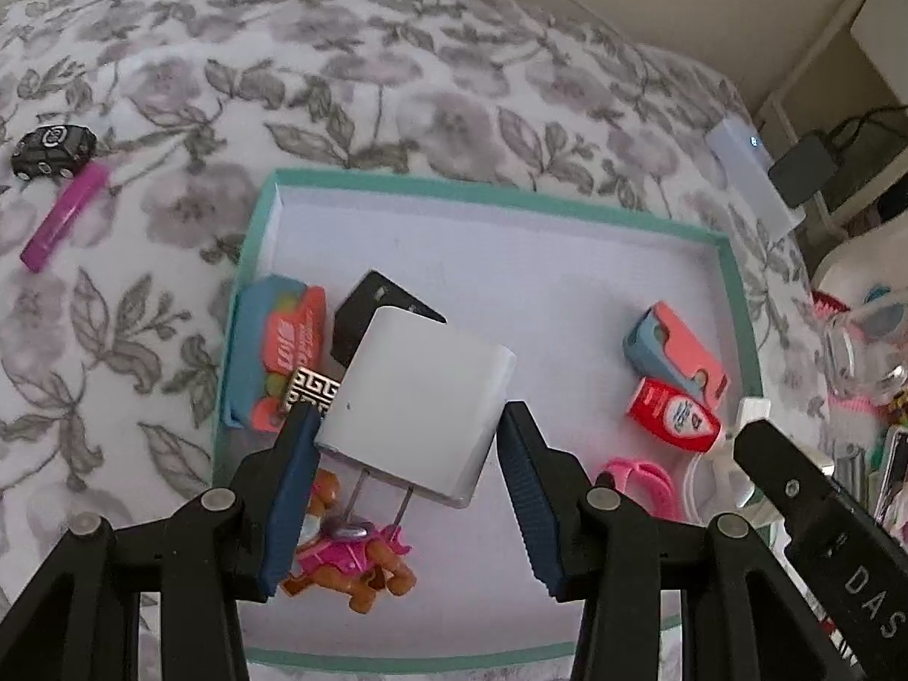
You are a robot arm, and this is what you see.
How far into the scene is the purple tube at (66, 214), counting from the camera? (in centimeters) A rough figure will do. Its depth is about 22 centimeters.
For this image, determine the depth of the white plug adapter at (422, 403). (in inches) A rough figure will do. It's about 4 inches away.
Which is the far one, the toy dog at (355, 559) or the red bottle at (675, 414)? The red bottle is farther.
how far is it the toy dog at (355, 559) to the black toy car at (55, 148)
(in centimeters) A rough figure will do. 29 centimeters
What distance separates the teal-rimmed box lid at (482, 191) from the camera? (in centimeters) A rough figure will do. Looks like 24 centimeters.
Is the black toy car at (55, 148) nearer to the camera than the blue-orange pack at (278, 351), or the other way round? That's the blue-orange pack.
